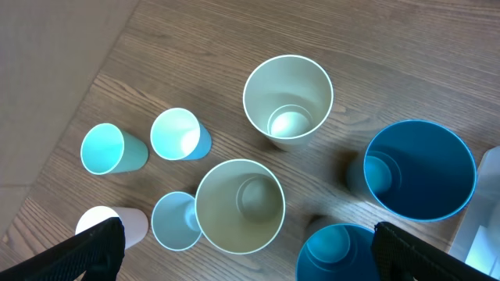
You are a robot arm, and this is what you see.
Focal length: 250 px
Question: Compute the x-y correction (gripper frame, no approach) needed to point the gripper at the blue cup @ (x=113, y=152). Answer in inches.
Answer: Left by 9.5 in / down by 5.5 in.

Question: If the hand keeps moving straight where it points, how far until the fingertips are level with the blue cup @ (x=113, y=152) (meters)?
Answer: 0.318 m.

